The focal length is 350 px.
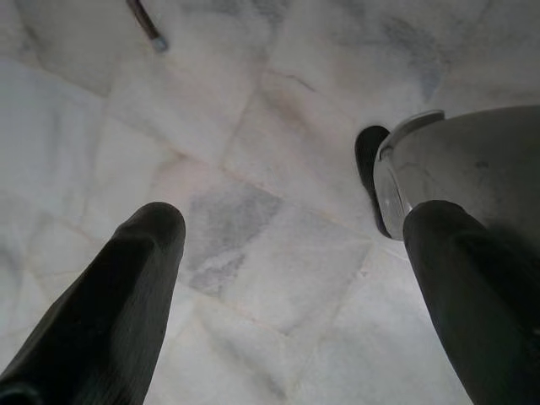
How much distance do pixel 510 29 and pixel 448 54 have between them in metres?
0.085

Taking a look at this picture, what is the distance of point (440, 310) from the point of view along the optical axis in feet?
0.266

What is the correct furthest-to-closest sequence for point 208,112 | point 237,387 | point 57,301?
1. point 237,387
2. point 208,112
3. point 57,301

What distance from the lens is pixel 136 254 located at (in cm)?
7.0

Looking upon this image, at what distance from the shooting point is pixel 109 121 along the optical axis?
25.26 inches

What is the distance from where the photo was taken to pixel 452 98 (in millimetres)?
517

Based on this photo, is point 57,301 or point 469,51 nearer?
point 57,301

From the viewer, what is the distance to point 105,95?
634mm

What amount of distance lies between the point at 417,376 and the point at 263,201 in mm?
414

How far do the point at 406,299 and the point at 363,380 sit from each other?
174mm

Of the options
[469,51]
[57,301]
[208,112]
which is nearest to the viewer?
[57,301]

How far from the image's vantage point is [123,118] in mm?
634

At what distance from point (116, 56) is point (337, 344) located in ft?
2.175

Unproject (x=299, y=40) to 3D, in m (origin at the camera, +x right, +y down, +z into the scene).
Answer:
(0.045, -0.264, 0.549)

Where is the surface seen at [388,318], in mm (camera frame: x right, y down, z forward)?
(203, 204, 592)

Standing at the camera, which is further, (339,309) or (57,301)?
(339,309)

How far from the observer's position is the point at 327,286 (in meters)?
0.604

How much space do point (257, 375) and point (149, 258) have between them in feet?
2.183

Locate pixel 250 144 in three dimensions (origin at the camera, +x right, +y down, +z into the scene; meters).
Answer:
(-0.039, -0.100, 0.594)

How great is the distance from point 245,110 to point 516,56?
419 millimetres

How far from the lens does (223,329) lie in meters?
0.654

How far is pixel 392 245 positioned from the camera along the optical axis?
1.878 ft

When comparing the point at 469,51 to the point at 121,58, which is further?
the point at 121,58
